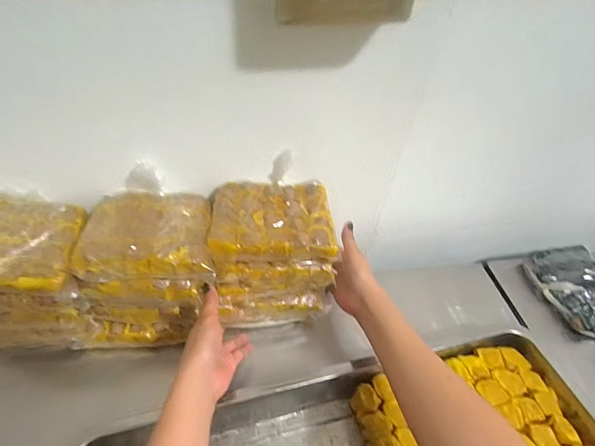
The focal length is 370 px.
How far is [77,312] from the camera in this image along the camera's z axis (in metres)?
0.43

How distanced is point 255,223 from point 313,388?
0.748 feet

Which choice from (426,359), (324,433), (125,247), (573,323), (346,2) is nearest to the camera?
(346,2)

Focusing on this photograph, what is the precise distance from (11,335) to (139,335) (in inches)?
6.11

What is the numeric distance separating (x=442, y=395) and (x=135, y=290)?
1.114 ft

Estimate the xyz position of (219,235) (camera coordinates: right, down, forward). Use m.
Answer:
(-0.092, 0.015, 0.423)

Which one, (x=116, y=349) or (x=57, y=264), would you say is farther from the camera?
(x=116, y=349)

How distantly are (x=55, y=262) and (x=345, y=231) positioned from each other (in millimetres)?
365

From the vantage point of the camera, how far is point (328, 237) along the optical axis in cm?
45.0

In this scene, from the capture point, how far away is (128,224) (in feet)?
1.38

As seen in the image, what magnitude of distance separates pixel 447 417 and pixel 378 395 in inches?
5.71

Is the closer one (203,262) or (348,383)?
(203,262)

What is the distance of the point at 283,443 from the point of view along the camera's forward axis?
17.14 inches

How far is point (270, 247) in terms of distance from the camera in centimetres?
42.4

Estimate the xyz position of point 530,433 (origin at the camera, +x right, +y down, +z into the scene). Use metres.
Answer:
(0.263, 0.240, 0.436)

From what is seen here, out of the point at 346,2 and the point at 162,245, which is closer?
the point at 346,2

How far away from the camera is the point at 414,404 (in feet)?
1.12

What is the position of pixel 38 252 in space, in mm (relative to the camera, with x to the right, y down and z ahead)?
(-291, 34, 389)

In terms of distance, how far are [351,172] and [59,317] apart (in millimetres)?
415

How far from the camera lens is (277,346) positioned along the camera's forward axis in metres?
0.55

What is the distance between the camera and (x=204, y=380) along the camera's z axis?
341mm

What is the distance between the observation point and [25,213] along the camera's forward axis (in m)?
0.42

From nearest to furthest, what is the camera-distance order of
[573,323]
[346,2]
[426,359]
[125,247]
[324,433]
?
[346,2] → [426,359] → [125,247] → [324,433] → [573,323]
